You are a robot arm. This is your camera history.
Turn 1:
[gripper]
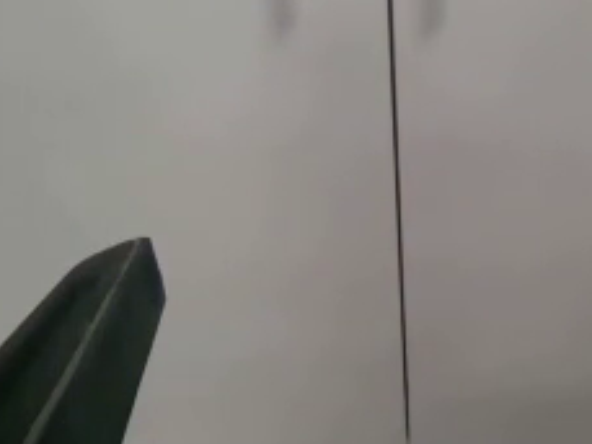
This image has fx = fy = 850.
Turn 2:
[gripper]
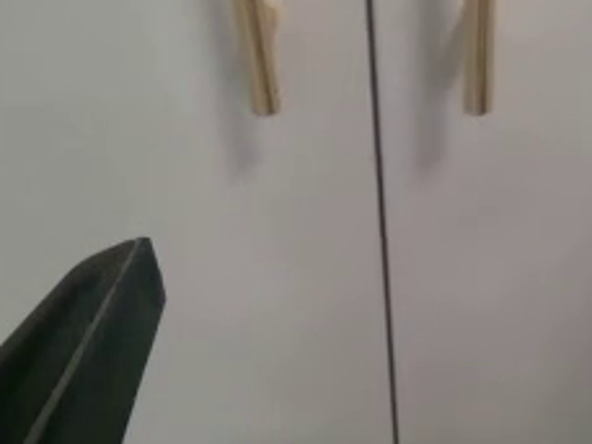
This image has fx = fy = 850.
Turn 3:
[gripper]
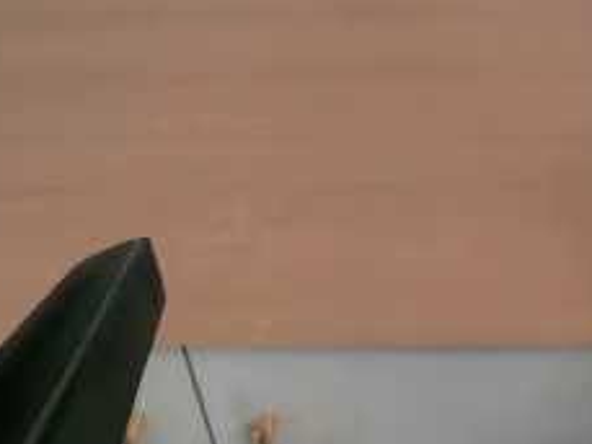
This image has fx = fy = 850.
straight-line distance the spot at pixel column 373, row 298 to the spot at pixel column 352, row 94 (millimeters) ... 211
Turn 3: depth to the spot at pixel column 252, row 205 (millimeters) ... 523
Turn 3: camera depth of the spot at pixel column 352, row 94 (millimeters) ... 614
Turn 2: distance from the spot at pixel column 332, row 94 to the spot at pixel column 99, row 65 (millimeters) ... 90
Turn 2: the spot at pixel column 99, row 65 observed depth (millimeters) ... 345
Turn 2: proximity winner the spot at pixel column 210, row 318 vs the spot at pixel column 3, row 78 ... spot at pixel column 3, row 78
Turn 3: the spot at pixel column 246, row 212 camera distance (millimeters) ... 517
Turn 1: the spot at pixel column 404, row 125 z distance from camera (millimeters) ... 524
